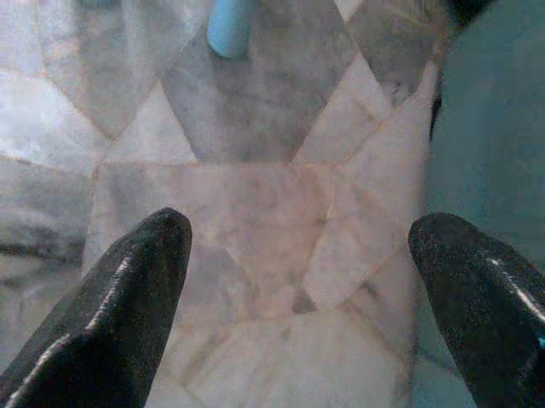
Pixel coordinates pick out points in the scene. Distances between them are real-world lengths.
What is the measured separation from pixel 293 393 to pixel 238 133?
0.563m

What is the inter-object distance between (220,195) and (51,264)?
33.2cm

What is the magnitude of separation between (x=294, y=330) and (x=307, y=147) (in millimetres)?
402

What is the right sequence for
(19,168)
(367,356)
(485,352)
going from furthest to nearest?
1. (367,356)
2. (19,168)
3. (485,352)

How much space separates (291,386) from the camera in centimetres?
73.3

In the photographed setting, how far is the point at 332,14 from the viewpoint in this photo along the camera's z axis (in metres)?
0.846

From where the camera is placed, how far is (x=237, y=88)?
754mm

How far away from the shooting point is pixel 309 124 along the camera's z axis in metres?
0.799

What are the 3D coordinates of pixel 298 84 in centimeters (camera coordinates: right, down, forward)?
(5.2, -27.2, 80.0)

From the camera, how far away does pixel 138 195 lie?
675 mm

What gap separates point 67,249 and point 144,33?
453 mm

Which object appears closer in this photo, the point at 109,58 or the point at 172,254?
the point at 172,254

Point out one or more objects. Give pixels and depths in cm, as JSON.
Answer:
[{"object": "blue chair leg", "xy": [227, 25], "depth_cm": 66.2}]

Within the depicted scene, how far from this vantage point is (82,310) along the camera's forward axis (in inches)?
2.26

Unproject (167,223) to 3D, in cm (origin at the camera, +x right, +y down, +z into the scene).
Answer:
(-2.8, 0.5, 8.9)

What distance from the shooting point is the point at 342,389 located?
774 millimetres

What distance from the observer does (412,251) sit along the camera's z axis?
10.4 centimetres

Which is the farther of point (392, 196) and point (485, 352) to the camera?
point (392, 196)
